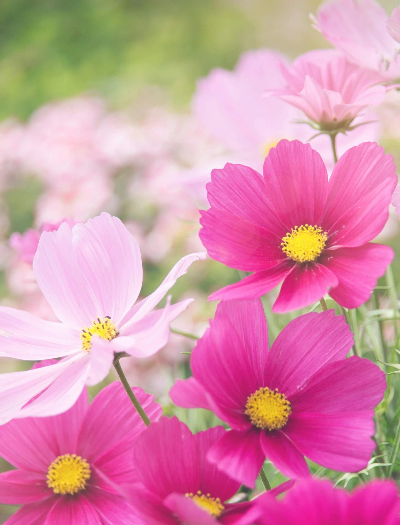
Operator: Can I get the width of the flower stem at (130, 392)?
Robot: Somewhere near 0.2 centimetres.
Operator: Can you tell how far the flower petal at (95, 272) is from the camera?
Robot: The depth is 32.6 centimetres.
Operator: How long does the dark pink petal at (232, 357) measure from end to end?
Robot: 4.2 centimetres, roughly.
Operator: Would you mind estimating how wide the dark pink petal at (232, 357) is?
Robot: Around 2.5 centimetres, I'd say.
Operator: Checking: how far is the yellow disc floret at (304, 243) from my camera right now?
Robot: 31.4 centimetres, roughly.
